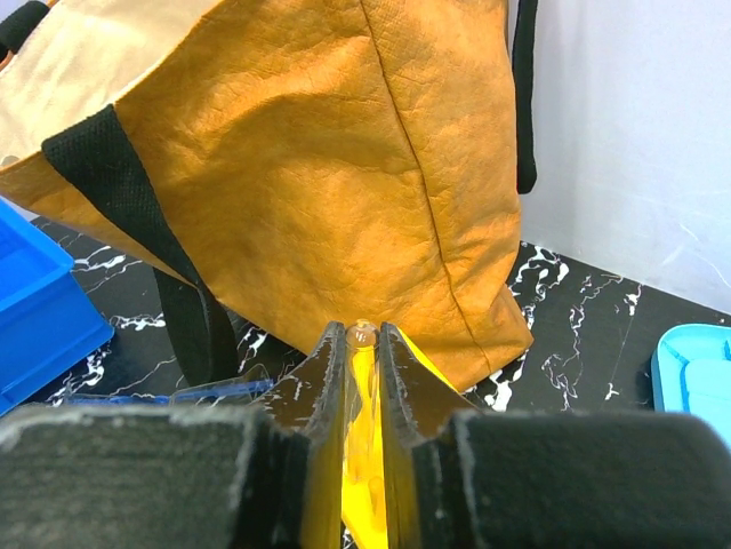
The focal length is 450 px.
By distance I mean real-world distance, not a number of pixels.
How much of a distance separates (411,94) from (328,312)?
0.497 feet

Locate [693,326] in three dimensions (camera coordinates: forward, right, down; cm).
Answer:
(35.1, 25.7, 3.7)

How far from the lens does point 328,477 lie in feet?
0.239

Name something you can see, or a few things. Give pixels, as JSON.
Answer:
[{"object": "yellow rack", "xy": [363, 469]}, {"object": "thin clear tube", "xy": [362, 332]}]

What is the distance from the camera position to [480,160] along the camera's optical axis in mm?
244

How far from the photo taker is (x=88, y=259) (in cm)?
45.2

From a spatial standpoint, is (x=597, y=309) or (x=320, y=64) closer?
(x=320, y=64)

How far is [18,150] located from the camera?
219 millimetres

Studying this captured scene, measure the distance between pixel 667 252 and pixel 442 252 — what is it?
0.771 feet

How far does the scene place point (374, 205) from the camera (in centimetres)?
25.6

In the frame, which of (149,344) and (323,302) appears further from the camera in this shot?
(149,344)

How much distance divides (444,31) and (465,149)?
58 mm

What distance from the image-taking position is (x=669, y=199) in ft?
1.167

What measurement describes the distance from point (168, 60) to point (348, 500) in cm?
25.1

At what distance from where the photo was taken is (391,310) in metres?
0.293

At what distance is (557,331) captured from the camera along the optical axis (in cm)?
37.7

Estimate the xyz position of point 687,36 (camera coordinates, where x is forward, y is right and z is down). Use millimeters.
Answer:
(289, 207, -158)

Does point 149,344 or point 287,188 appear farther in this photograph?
point 149,344
